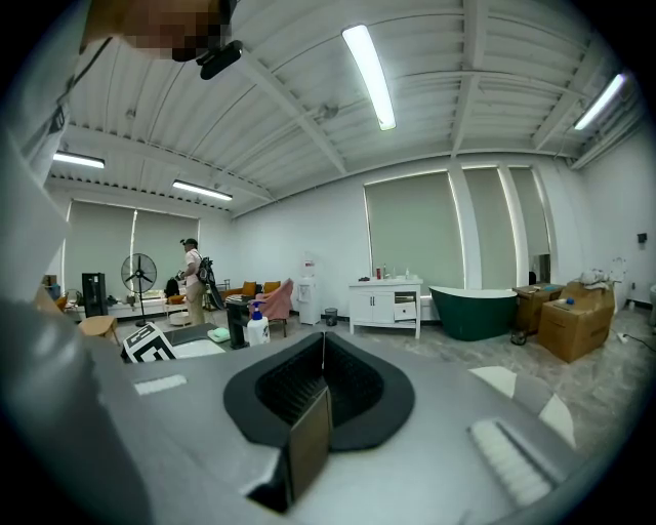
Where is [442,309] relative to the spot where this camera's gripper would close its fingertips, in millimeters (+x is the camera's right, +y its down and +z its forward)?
(1478, 584, 1506)

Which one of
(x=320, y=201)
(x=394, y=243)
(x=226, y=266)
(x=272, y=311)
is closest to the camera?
(x=272, y=311)

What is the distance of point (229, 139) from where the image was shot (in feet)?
5.422

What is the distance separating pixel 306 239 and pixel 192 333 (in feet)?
8.840

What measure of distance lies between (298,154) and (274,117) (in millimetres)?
808

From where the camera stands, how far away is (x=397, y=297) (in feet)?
6.280

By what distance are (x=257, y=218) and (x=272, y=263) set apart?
131.8cm

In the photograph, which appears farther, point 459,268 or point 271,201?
point 271,201

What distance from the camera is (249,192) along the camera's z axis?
2.881 m

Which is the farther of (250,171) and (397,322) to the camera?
(250,171)

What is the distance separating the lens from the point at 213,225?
3.885 meters

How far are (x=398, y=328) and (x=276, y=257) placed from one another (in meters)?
2.848

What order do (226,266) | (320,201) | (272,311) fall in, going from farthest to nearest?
1. (226,266)
2. (320,201)
3. (272,311)

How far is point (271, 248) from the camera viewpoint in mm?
3596

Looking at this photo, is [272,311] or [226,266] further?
[226,266]

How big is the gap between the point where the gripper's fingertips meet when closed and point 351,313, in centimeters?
220.5

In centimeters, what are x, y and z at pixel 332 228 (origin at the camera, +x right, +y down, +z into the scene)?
(15.6, -57.4, 291.9)

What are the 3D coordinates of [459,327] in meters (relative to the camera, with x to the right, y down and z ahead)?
(1.648, 0.847, 1.440)

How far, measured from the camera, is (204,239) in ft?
12.024

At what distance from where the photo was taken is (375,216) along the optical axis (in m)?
2.598

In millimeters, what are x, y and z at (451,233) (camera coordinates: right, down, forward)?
(2026, -397, 2052)

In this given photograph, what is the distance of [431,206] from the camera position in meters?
2.195

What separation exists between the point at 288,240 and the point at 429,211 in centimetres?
280.8

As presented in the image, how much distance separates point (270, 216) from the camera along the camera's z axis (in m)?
3.672

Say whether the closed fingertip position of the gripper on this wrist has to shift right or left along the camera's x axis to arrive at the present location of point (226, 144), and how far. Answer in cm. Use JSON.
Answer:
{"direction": "left", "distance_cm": 141.0}

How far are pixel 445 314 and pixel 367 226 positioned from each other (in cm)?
180.6

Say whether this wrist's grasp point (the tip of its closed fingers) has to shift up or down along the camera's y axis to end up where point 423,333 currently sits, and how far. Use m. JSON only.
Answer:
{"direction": "down", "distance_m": 0.989}
